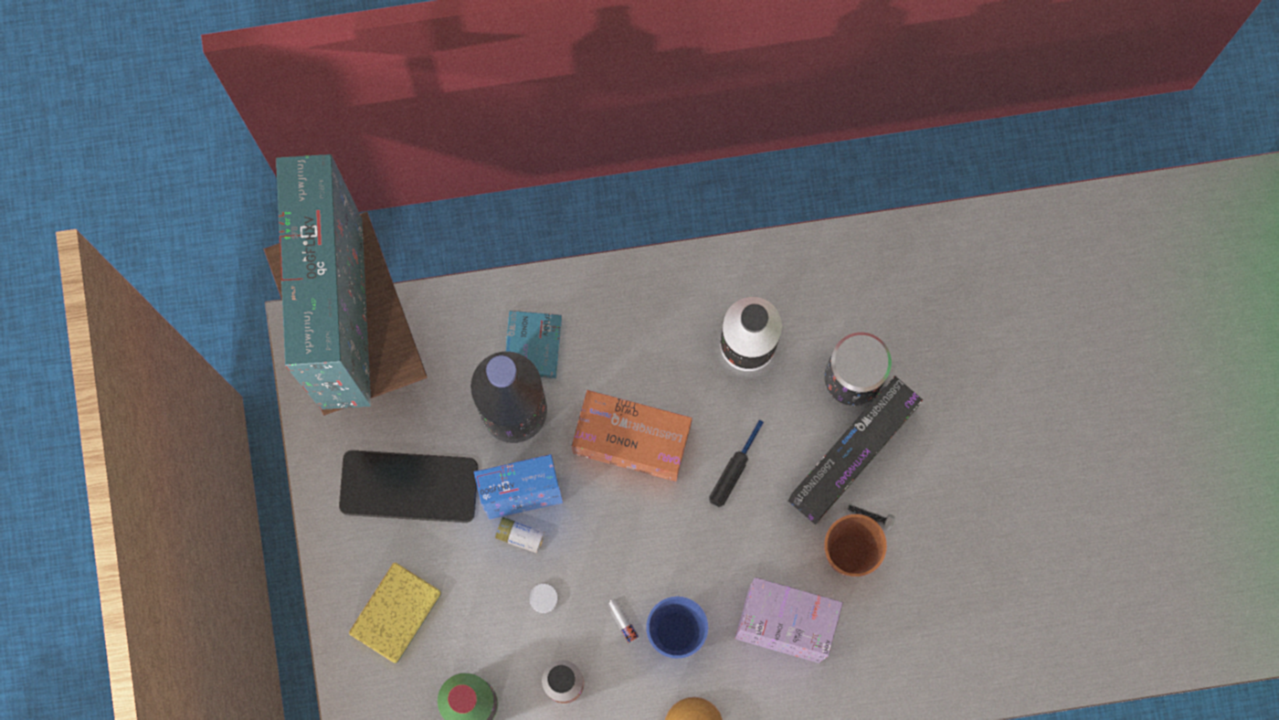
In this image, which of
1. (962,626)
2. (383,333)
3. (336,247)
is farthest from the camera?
(962,626)

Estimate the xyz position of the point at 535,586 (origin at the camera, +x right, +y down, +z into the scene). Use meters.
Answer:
(-0.116, 0.252, 3.140)

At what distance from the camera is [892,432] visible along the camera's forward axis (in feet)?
10.179

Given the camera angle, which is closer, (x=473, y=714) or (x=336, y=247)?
(x=336, y=247)

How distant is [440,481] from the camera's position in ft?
10.397

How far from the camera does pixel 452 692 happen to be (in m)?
2.968

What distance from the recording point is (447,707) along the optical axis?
9.832 ft

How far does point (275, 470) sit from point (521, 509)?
845 mm

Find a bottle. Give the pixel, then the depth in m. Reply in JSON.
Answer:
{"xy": [750, 333], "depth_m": 3.046}

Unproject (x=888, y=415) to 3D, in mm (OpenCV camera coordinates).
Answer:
(274, 61, 3106)

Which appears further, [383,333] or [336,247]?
[383,333]

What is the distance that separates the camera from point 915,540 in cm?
316.8

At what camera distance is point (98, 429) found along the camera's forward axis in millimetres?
2725

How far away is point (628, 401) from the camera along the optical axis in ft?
10.220

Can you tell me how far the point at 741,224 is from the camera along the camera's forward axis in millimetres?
3952

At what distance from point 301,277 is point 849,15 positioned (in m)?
0.925

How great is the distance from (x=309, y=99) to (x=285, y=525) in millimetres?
790

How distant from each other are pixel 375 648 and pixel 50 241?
1.099 metres
